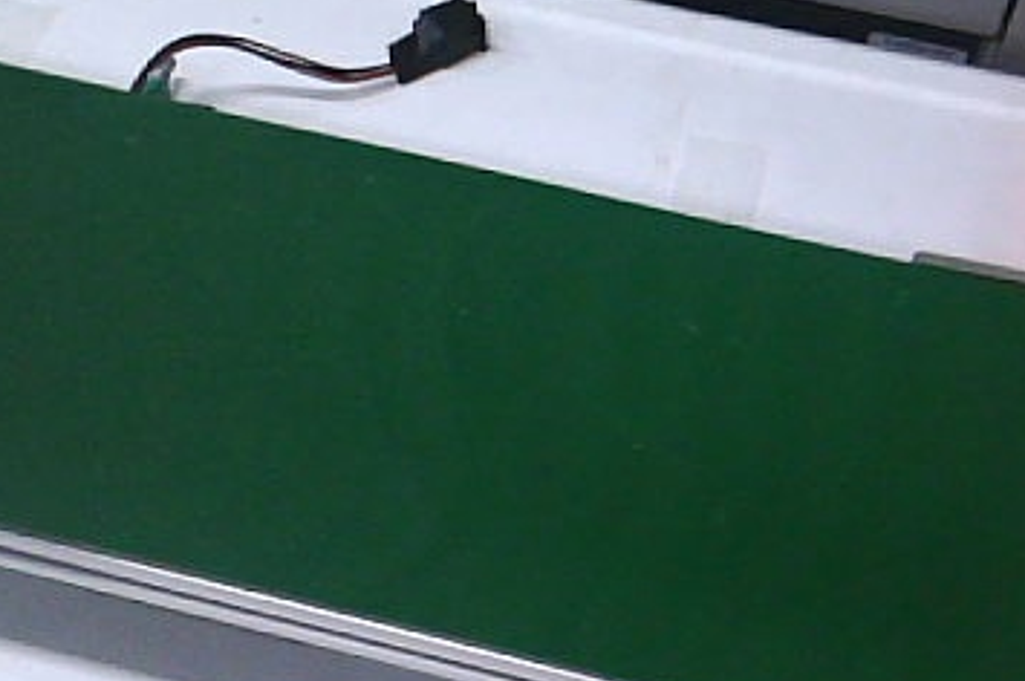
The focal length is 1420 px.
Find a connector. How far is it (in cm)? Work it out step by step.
Position in the image: (448, 33)
Edges: (390, 60), (481, 15)
Apparent size = √((481 - 390)² + (60 - 15)²) = 102 px
Physical size ≈ 3.9 cm
Distance = focal length × physical size / apparent size = 1420 × 3.9 / 102 = 54.3 cm
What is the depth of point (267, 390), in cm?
37.3
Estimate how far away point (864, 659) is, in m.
0.34
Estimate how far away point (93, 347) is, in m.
0.38
